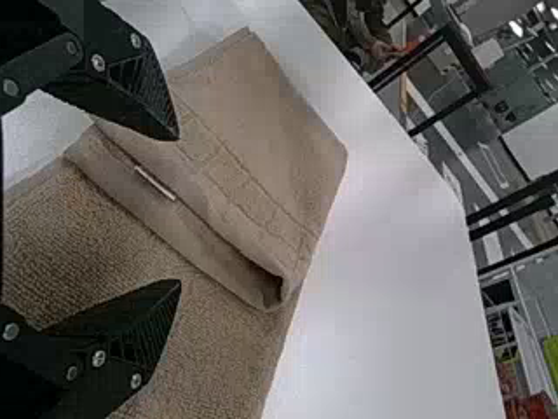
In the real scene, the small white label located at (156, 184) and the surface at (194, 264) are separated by 5.2 centimetres, point to point.
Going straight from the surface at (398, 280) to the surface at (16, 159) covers 34.9 centimetres.
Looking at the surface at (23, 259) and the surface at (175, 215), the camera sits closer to the surface at (23, 259).
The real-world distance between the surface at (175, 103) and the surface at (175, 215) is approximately 9.2 centimetres.
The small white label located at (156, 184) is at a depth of 23.0 centimetres.
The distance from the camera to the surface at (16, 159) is 19.6 centimetres.
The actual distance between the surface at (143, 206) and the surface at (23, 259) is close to 6.2 centimetres.
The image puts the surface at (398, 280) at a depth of 40.7 centimetres.
